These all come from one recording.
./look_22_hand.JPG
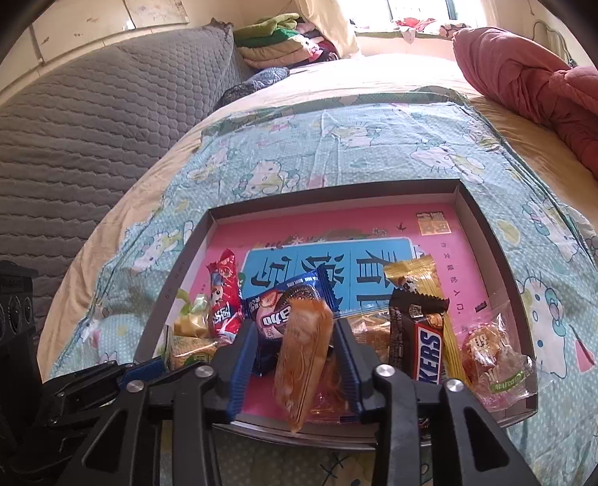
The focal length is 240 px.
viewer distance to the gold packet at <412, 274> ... 15.0 centimetres
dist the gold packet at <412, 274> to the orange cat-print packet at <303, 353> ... 9.0 centimetres
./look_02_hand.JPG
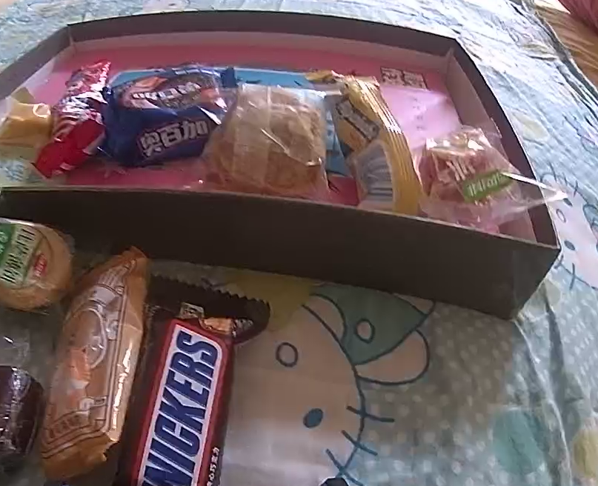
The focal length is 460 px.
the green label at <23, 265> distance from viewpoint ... 13.9 centimetres
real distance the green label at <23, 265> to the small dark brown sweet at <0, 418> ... 5.6 centimetres
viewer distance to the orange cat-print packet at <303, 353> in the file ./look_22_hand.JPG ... 12.5 centimetres
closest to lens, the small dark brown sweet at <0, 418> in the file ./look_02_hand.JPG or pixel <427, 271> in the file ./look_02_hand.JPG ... The small dark brown sweet at <0, 418> in the file ./look_02_hand.JPG
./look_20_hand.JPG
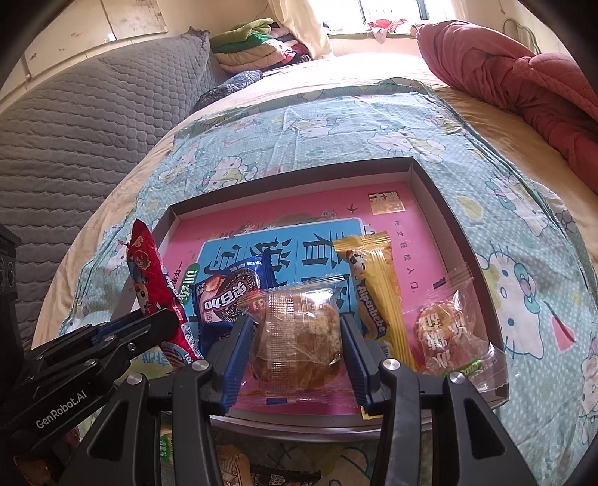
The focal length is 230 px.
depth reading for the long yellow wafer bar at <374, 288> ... 12.2 centimetres
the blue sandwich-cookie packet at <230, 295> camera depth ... 15.5 centimetres
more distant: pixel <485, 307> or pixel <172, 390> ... Pixel <485, 307>
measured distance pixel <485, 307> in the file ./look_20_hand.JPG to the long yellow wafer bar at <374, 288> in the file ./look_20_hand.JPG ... 7.3 centimetres
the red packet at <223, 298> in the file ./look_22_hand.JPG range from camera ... 18.5 centimetres
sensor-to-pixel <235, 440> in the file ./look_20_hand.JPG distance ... 11.4 centimetres
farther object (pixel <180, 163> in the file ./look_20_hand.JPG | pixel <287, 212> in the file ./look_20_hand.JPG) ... Pixel <180, 163> in the file ./look_20_hand.JPG
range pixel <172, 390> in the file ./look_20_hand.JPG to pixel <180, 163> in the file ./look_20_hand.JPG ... 49.8 centimetres
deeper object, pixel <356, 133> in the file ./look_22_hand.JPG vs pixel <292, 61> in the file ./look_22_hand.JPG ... Pixel <292, 61> in the file ./look_22_hand.JPG
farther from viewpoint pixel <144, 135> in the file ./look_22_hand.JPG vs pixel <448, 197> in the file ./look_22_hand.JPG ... Pixel <144, 135> in the file ./look_22_hand.JPG
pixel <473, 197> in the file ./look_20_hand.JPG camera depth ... 18.7 centimetres
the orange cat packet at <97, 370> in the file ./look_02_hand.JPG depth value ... 11.8 centimetres
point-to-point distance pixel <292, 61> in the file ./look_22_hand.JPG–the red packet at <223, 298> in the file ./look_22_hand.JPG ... 175.9 centimetres
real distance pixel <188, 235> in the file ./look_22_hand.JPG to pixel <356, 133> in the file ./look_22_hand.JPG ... 32.5 centimetres
